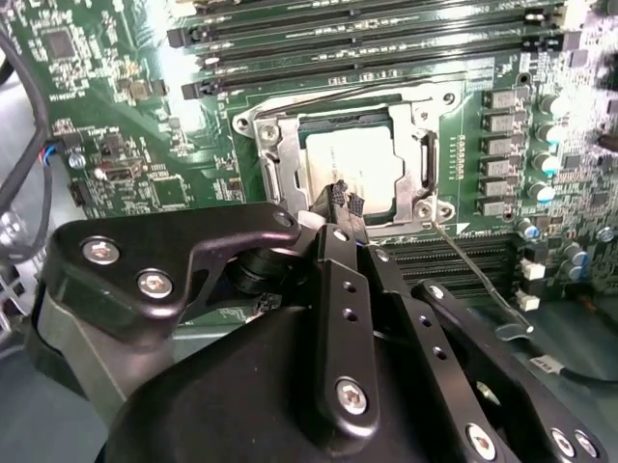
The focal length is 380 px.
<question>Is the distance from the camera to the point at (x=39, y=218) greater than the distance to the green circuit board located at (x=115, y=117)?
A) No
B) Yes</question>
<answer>B</answer>
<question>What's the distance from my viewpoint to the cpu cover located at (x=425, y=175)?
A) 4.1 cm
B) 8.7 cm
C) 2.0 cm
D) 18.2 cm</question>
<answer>D</answer>
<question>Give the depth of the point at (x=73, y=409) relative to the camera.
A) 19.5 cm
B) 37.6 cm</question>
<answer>A</answer>
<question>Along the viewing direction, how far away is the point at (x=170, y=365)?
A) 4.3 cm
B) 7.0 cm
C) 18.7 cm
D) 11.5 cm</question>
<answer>B</answer>
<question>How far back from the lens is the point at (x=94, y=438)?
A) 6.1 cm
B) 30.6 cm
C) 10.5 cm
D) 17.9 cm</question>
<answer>D</answer>
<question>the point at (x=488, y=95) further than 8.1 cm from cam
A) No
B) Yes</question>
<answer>B</answer>
